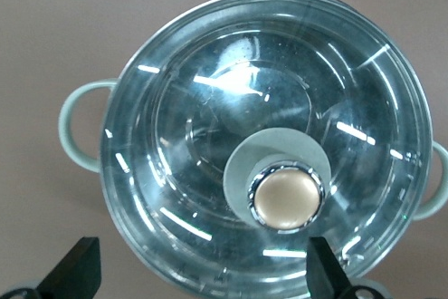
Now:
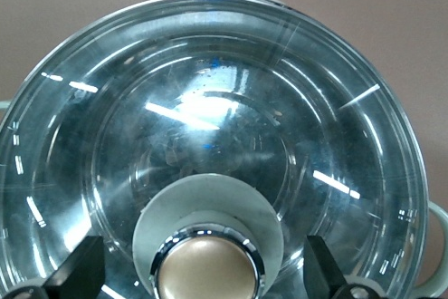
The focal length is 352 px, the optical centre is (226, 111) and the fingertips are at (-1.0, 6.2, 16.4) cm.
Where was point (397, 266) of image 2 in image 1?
[404, 199]
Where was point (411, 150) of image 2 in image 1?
[420, 100]
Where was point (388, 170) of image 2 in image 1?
[401, 119]
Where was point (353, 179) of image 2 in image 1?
[369, 128]
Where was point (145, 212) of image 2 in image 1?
[232, 158]
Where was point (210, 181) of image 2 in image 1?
[278, 133]
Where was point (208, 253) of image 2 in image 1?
[285, 180]
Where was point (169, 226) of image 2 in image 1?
[251, 166]
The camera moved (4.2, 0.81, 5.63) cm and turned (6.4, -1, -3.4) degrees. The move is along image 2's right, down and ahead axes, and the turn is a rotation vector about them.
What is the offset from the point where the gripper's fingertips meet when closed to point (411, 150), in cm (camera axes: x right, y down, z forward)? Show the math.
Match in image 1: (420, 100)
Lens distortion: small, but the shift is too small to rely on once the turn is undone
Depth by eye: about 17.9 cm
Right of the camera = (x - centre x) * depth / focal length = (411 - 226) * 17.9 / 352 = 9.4 cm
Down from the camera = (y - centre y) * depth / focal length = (150 - 111) * 17.9 / 352 = 2.0 cm
From the fingertips = (right, down, depth) - fingertips = (9.4, 2.0, 17.9) - (-1.0, 6.2, 16.4) = (10.4, -4.2, 1.5) cm
Is that point where the fingertips would close? no
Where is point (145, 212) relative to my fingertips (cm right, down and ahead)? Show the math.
Match in image 1: (232, 158)
Lens distortion: small
With the camera's turn undone = (232, 158) rotated by (-6.4, 1, 3.4) degrees = (234, 199)
Disparity in x = 234 - 145 = 89 px
Pixels from centre = 234 - 226 = 8 px
Depth = (focal length * move right - pixels from centre * move ahead) / disparity = (352 * 4.2 - 8 * 5.63) / 89 = (1478.4 - 45.04) / 89 = 1433.36 / 89 = 16.1 cm
Right of the camera = (x - centre x) * depth / focal length = (145 - 226) * 16.1 / 352 = -3.7 cm
Down from the camera = (y - centre y) * depth / focal length = (212 - 111) * 16.1 / 352 = 4.6 cm
From the fingertips = (right, down, depth) - fingertips = (-3.7, 4.6, 16.1) - (-1.0, 6.2, 16.4) = (-2.7, -1.6, -0.3) cm
Is that point where the fingertips would close? maybe
